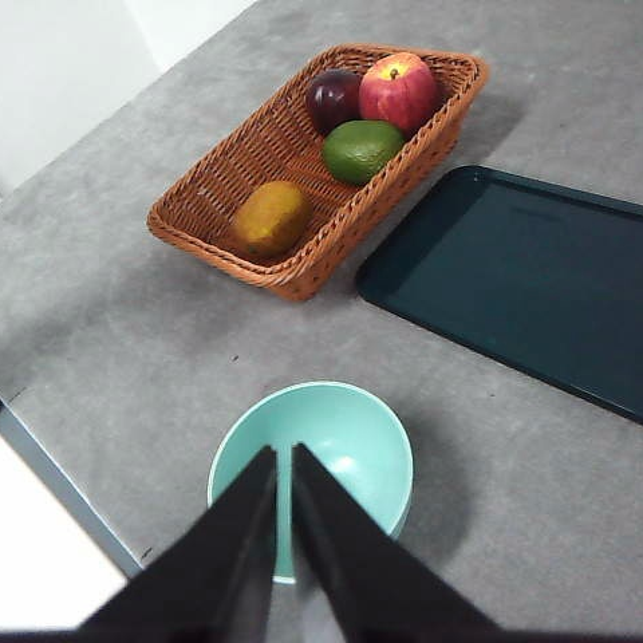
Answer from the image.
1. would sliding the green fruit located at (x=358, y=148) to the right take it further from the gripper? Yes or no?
Yes.
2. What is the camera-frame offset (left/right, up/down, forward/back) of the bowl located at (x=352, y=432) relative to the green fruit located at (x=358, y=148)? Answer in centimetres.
2.0 cm to the left, 21.6 cm down and 13.2 cm back.
